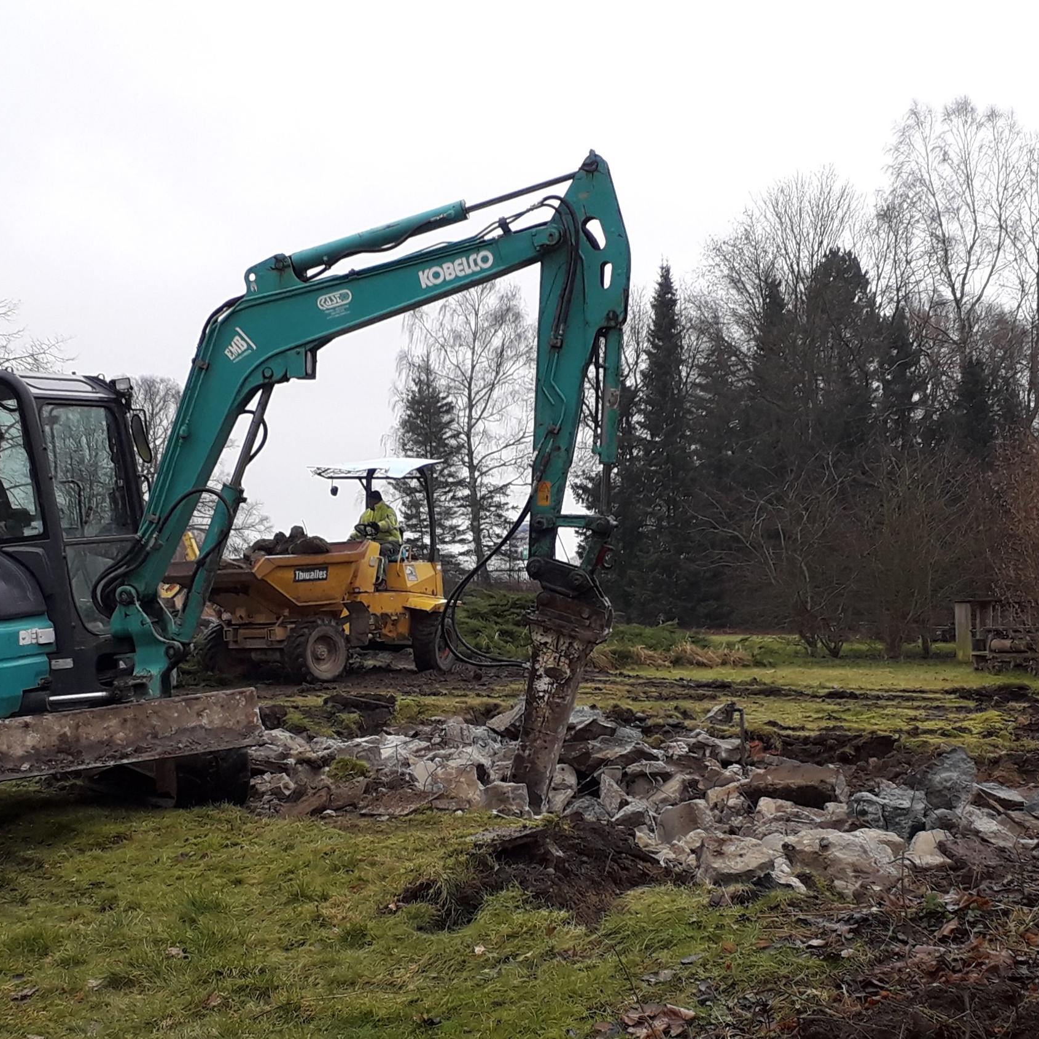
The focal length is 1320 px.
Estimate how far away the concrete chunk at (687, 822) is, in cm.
738.7
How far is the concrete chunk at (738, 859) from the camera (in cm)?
566.0
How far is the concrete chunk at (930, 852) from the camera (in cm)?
588.7
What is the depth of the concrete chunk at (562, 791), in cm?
933.6
